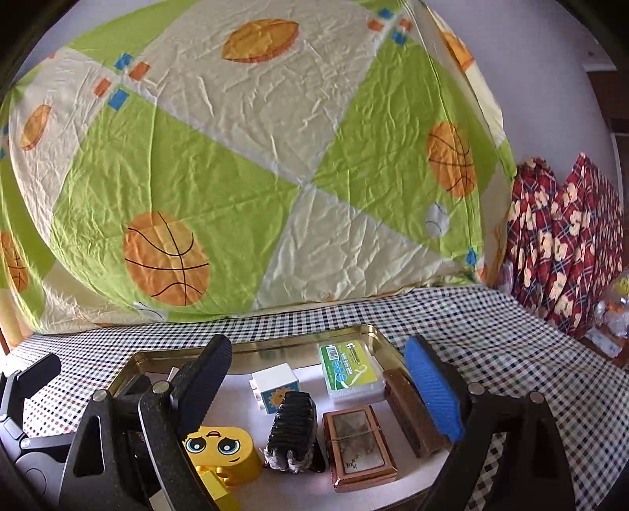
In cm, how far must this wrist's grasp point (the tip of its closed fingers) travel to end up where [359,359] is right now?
11.7

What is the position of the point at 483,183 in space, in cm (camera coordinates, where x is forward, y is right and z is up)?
(44.4, 39.2, 20.4)

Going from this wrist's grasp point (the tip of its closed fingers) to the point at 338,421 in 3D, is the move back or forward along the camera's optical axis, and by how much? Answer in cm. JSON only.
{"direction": "forward", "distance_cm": 3.4}

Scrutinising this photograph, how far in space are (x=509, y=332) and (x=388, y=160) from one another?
1.113 feet

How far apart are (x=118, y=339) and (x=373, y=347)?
0.441m

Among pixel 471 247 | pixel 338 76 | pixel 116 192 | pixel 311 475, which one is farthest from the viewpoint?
pixel 471 247

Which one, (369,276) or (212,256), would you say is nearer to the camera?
(212,256)

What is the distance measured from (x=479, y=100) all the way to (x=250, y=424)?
0.738 meters

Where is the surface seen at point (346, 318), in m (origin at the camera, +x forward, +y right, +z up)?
(0.378, 0.046, -0.076)

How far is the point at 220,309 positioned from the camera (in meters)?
0.376

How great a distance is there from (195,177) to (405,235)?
36.0 cm

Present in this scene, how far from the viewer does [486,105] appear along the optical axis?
0.363 metres

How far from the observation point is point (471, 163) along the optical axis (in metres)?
0.395

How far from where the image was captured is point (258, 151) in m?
0.323

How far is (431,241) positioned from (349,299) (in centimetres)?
19.3

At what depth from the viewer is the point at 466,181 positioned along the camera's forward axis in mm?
401

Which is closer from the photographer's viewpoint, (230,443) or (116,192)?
(230,443)

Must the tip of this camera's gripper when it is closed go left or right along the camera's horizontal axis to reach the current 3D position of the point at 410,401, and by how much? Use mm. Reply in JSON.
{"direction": "right", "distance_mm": 73}

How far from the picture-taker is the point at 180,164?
29.8cm

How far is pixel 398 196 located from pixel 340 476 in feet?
1.310

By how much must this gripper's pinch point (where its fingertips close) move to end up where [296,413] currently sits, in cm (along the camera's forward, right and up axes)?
(2.2, -1.6, -6.6)

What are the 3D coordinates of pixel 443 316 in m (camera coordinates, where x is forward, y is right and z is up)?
(0.337, 0.197, -0.071)

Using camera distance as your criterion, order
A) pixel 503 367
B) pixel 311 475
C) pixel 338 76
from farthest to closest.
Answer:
pixel 338 76, pixel 503 367, pixel 311 475

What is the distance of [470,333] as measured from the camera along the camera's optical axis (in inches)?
11.43

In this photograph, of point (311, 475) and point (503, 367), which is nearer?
point (311, 475)

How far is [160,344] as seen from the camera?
31.9 cm

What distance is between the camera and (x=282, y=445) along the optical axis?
0.118 meters
